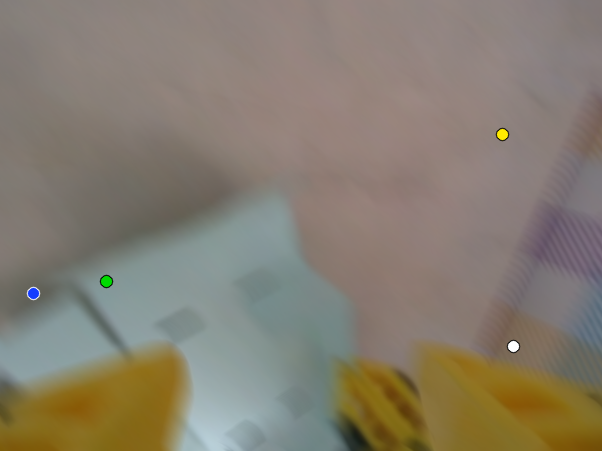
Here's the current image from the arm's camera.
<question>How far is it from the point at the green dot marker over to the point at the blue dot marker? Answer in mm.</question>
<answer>~37 mm</answer>
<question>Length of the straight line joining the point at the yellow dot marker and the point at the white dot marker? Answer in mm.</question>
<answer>~392 mm</answer>
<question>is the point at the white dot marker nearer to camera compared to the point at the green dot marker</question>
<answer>nope</answer>
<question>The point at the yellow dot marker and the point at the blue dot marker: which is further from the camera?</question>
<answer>the point at the yellow dot marker</answer>
